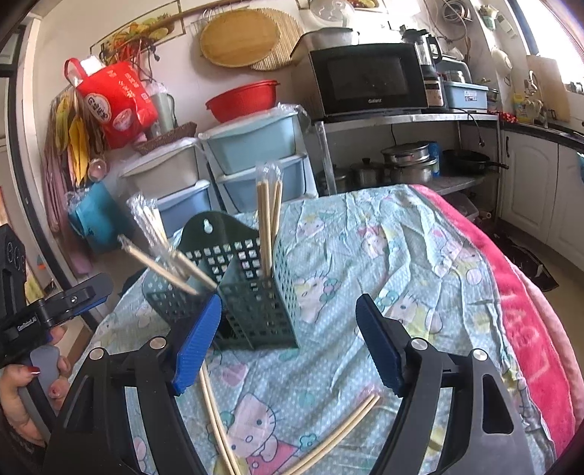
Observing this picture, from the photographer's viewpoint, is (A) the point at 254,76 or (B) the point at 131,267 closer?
(A) the point at 254,76

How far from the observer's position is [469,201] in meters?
0.978

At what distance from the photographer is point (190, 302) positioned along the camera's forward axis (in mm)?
234

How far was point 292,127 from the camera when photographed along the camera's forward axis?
72.7 cm

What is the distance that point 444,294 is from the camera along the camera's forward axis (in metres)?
0.241

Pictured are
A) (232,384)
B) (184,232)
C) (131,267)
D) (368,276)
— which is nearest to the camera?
(232,384)

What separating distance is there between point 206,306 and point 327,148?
724mm

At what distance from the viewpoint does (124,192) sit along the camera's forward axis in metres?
0.778

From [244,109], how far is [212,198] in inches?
13.85

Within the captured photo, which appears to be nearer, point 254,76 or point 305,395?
point 305,395

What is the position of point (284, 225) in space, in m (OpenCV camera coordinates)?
(-0.018, -0.029, 0.565)

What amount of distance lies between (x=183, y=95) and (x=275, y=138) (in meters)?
0.591

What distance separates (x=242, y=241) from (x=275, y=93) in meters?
0.709

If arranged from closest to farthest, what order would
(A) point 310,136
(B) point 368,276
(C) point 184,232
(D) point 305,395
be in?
(D) point 305,395 → (C) point 184,232 → (B) point 368,276 → (A) point 310,136

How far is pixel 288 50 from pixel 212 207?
32.49 inches

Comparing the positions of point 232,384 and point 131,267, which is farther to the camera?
point 131,267

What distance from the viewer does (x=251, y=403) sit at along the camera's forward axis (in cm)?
19.2

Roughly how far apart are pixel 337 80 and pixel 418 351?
2.674 feet

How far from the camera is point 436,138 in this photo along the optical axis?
1163 millimetres

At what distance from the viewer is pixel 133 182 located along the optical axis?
699 millimetres

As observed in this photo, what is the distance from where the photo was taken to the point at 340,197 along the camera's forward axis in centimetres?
64.4

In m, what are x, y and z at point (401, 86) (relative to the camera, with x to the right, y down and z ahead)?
(0.377, -0.516, 0.600)

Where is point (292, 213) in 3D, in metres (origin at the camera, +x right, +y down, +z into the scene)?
(0.000, -0.065, 0.621)
